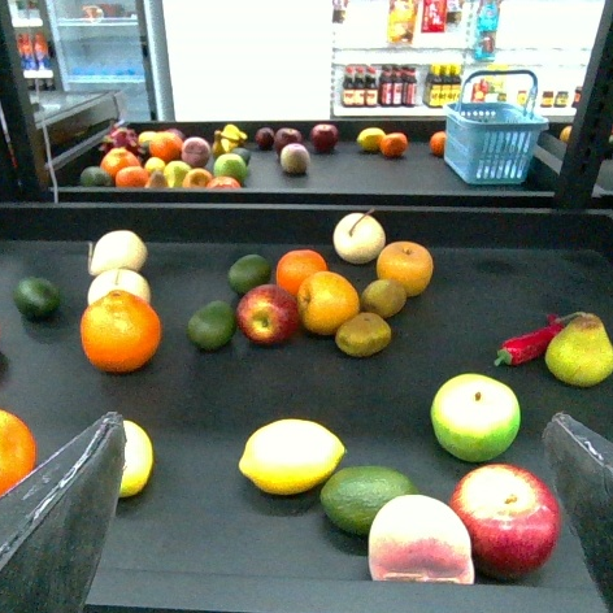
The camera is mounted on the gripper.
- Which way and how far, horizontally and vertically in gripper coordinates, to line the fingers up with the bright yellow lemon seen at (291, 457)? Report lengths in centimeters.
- Left 0.6 cm, down 28.7 cm.
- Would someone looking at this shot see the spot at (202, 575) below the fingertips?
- Yes.
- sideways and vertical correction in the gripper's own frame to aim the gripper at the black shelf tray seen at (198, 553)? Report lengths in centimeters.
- Left 8.8 cm, down 33.7 cm.
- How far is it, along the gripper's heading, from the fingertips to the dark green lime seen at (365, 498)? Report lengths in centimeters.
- 22.8 cm.
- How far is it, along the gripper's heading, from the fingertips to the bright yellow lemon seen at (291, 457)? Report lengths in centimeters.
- 27.9 cm.
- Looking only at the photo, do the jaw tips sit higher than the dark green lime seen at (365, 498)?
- Yes.
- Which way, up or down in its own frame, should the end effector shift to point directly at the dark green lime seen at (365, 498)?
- Down.
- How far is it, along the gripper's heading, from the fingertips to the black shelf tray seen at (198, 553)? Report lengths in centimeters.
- 21.2 cm.
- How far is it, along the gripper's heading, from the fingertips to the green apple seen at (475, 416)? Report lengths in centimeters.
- 31.4 cm.
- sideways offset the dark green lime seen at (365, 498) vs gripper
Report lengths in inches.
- Right 2.2 in.
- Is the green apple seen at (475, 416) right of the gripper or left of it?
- Right.
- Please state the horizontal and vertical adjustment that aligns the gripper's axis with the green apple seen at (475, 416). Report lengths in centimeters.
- Right 17.5 cm, down 26.7 cm.
